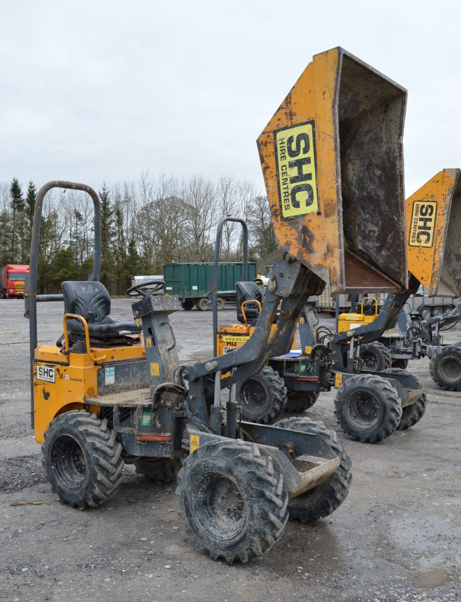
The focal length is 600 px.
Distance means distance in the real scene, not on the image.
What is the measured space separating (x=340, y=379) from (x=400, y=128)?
4429 mm

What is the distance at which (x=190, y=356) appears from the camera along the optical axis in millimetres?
14266

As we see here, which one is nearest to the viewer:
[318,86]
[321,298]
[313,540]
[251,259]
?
[318,86]

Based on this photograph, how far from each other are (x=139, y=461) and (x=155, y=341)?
48.9 inches

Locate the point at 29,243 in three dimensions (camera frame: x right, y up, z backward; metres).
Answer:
(-16.86, 4.80, -50.16)

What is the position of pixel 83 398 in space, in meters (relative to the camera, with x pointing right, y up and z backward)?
(-1.24, -0.83, -5.06)

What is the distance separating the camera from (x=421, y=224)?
7.14 metres

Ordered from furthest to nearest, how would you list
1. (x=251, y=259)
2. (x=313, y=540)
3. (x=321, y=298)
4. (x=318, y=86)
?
1. (x=251, y=259)
2. (x=321, y=298)
3. (x=313, y=540)
4. (x=318, y=86)

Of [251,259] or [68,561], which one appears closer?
[68,561]

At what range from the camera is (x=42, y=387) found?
539 centimetres

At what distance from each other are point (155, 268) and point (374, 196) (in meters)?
41.6

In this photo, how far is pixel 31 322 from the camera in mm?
5266

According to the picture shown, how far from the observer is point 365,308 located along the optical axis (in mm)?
12555

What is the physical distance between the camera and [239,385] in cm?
827

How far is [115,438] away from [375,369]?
707 centimetres

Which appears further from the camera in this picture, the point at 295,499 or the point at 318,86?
the point at 295,499

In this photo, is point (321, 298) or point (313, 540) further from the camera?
point (321, 298)

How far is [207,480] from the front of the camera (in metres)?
4.02

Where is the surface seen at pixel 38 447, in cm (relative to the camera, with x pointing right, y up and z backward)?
(-214, -164, -668)

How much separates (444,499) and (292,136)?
3.49 meters

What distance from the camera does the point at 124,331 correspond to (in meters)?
5.45

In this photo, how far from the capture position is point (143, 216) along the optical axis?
46000 millimetres

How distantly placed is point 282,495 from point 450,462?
11.0 ft
